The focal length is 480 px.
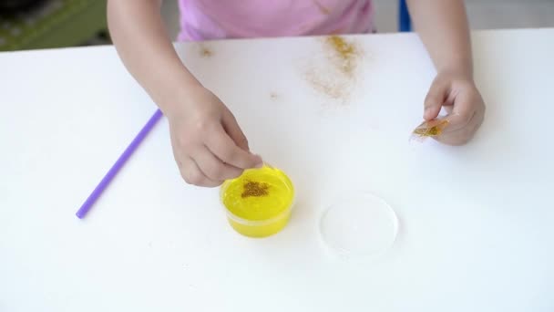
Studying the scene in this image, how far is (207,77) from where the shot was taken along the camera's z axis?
695 millimetres

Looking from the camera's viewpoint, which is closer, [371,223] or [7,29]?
[371,223]

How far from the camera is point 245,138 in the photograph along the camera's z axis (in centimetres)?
57

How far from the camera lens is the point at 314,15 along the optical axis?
826 mm

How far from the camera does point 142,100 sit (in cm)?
68

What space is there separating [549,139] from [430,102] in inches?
6.7

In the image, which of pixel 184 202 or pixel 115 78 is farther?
pixel 115 78

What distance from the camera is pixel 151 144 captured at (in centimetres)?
63

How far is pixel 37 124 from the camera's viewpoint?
25.8 inches

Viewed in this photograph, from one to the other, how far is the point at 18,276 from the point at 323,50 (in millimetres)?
502

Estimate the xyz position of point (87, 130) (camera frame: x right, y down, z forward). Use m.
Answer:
(-0.25, -0.03, 0.65)

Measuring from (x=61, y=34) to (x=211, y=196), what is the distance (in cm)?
107

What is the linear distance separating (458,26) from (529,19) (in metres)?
1.13

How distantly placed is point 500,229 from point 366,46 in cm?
33

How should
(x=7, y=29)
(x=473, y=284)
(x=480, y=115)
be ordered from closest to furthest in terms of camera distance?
1. (x=473, y=284)
2. (x=480, y=115)
3. (x=7, y=29)

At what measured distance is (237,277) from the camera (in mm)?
522

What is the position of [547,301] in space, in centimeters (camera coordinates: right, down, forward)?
(28, 15, 51)

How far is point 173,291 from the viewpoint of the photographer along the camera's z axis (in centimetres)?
52

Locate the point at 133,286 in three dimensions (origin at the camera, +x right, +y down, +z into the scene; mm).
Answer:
(-155, 140, 521)

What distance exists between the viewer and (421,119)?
2.15 ft

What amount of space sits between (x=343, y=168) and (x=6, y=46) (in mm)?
1078

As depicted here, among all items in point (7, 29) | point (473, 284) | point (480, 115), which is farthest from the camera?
point (7, 29)
